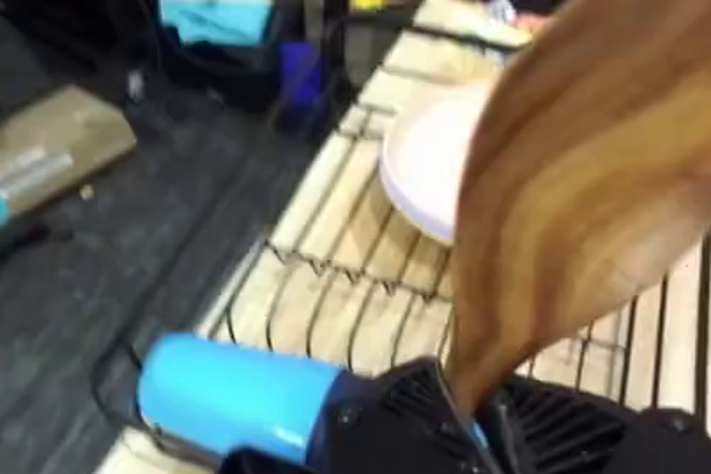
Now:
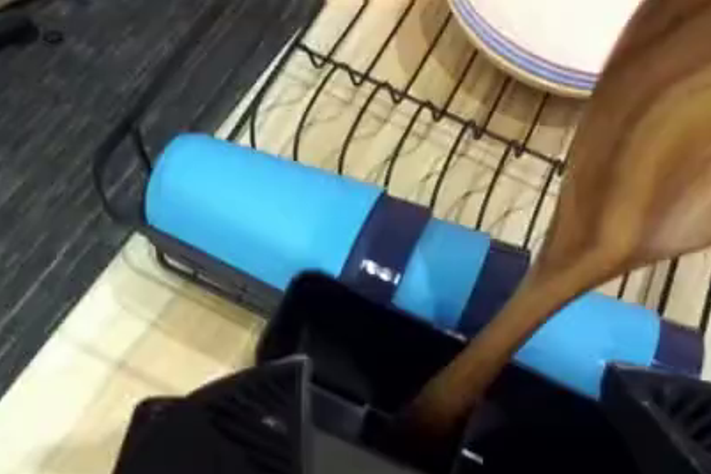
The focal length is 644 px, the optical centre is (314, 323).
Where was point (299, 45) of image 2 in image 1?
[268, 243]
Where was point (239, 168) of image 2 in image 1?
[216, 361]
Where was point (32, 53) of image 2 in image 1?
[47, 251]
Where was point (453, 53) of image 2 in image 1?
[402, 231]
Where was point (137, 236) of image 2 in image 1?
[131, 427]
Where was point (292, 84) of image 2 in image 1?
[264, 277]
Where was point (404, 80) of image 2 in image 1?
[360, 261]
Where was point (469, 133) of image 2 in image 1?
[420, 299]
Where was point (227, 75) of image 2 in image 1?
[223, 248]
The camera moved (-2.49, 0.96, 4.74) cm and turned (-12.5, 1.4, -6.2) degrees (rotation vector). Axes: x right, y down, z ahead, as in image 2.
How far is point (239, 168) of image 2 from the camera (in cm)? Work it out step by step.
In image 1: (216, 361)
Lens distortion: small
Without the rotation = (216, 361) rotated by (12.5, -1.4, 6.2) degrees = (203, 208)
Parallax in y = 208 - 168 = 40 px
Pixels from centre = 208 - 323 = -115 px
Depth = (focal length * move down - pixels from centre * move ahead) / parallax = (644 * 0.96 - (-115) * 4.74) / 40 = (618.24 - (-545.1)) / 40 = 1163.34 / 40 = 29.1 cm
